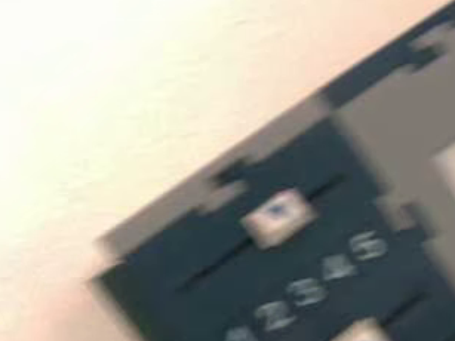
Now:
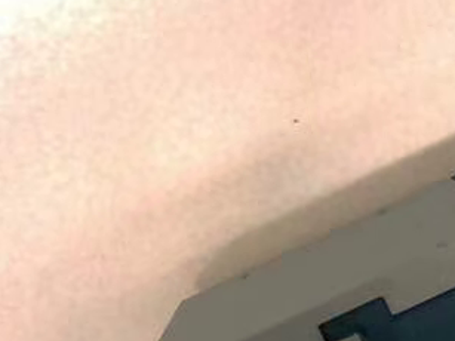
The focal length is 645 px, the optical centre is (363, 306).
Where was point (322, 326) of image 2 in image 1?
[209, 180]
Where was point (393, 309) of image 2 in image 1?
[253, 162]
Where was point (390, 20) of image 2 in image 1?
[237, 65]
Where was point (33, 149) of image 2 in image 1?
[13, 184]
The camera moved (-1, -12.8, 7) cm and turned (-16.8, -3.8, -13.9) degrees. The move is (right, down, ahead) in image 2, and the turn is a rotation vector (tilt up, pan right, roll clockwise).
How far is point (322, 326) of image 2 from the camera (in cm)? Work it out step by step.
Same point in image 1: (209, 180)
Lens distortion: small
Corrected for the turn = (209, 180) rotated by (16.8, 3.8, 13.9) degrees = (301, -63)
Shift in y = -63 − 326 = -389 px
Pixels from centre = -63 − 306 = -369 px
Depth = (focal length × move down − pixels from centre × move ahead) / shift = (645 × (-12.8) − (-369) × 7) / (-389) = (-8256 − (-2583)) / (-389) = -5673 / (-389) = 14.6 cm
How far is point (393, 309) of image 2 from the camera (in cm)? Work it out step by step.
Same point in image 1: (253, 162)
Lens distortion: small
Corrected for the turn = (253, 162) rotated by (16.8, 3.8, 13.9) degrees = (352, -74)
Shift in y = -74 − 309 = -383 px
Pixels from centre = -74 − 306 = -380 px
Depth = (focal length × move down − pixels from centre × move ahead) / shift = (645 × (-12.8) − (-380) × 7) / (-383) = (-8256 − (-2660)) / (-383) = -5596 / (-383) = 14.6 cm
